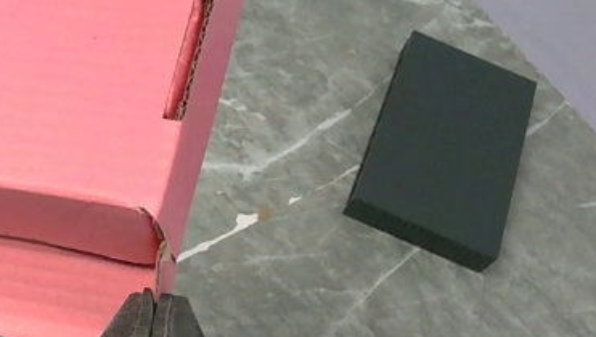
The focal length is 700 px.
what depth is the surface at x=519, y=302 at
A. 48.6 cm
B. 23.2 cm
A. 48.6 cm
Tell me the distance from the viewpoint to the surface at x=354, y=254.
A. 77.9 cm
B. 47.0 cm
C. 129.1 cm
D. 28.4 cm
B. 47.0 cm
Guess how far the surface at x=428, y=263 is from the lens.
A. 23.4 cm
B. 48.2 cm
B. 48.2 cm
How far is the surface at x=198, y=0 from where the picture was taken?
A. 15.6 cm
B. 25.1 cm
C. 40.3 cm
A. 15.6 cm
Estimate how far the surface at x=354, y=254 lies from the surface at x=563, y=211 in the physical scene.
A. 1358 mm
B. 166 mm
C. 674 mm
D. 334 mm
B. 166 mm
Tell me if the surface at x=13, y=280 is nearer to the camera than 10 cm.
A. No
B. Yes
A. No
